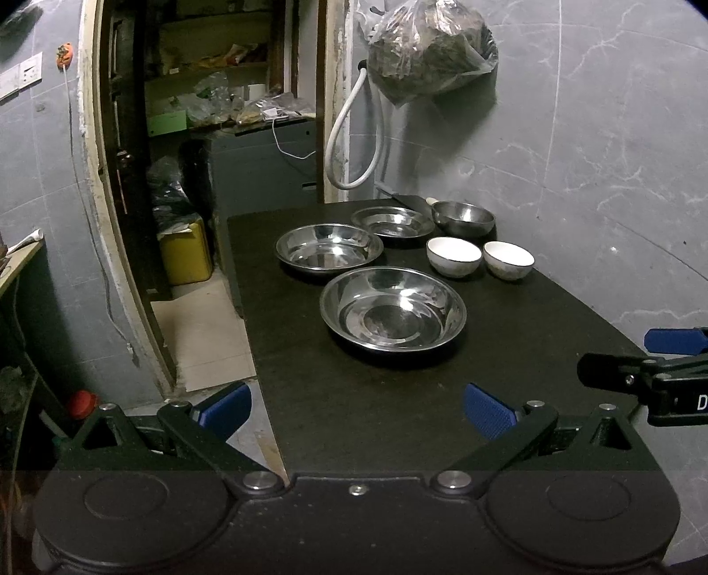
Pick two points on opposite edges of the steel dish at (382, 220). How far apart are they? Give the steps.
Real span: about 15.6 cm
Opposite edges: (351, 219), (434, 224)
Span in pixels = sqrt((434 - 351)^2 + (224 - 219)^2) = 83 px
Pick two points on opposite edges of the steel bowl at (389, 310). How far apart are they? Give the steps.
Real span: about 16.4 cm
Opposite edges: (320, 309), (465, 309)
Span in pixels = 465 - 320 = 145 px
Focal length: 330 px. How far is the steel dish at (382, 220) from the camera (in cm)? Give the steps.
Depth = focal length * real span / span in pixels = 330 * 15.6 / 83 = 62.0 cm
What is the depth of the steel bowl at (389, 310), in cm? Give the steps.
Depth = focal length * real span / span in pixels = 330 * 16.4 / 145 = 37.3 cm
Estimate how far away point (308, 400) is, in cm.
29.1
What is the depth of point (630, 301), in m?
0.363
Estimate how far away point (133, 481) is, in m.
0.049
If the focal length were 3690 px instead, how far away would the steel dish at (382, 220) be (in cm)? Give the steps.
Depth = focal length * real span / span in pixels = 3690 * 15.6 / 83 = 693.5 cm
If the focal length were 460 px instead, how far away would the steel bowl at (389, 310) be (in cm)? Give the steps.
Depth = focal length * real span / span in pixels = 460 * 16.4 / 145 = 52.0 cm
